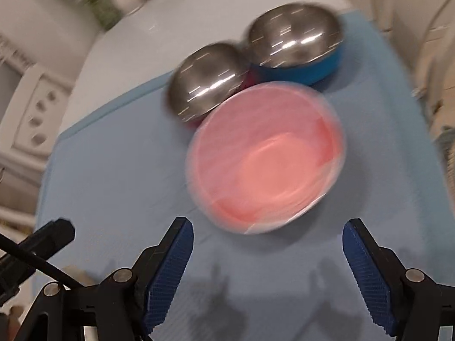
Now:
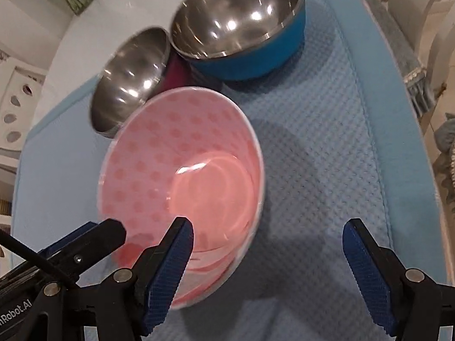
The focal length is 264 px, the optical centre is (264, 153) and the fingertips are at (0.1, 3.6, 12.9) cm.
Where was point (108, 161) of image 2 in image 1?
[198, 141]
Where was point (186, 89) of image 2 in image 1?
[269, 85]
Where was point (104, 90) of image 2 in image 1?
[180, 86]
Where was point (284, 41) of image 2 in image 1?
[326, 63]
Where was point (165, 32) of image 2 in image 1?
[233, 45]
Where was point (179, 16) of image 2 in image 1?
[249, 34]
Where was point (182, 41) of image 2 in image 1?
[253, 52]
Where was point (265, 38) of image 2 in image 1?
[313, 59]
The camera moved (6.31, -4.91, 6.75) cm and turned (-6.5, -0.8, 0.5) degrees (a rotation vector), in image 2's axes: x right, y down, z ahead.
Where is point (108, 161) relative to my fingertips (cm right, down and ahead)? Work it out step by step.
Match in image 1: (198, 141)
Lens distortion: too large to triangulate
Estimated depth ≈ 17.9 cm
Right of the camera ≈ -12.1 cm
Down from the camera ≈ 0.7 cm
Offset = (right, down, depth) - fingertips = (-12.1, 0.7, 17.9) - (0.1, 3.6, 12.9) = (-12.2, -2.9, 5.0) cm
Is that point where the fingertips would close? no
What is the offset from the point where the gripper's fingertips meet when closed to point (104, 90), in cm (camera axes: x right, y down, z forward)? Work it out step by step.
Match in image 1: (180, 86)
Lens distortion: too large to triangulate
Estimated depth ≈ 24.4 cm
Right of the camera ≈ -17.5 cm
Down from the camera ≈ -6.9 cm
Offset = (right, down, depth) - fingertips = (-17.5, -6.9, 24.4) - (0.1, 3.6, 12.9) = (-17.6, -10.5, 11.5) cm
Is that point where the fingertips would close? no
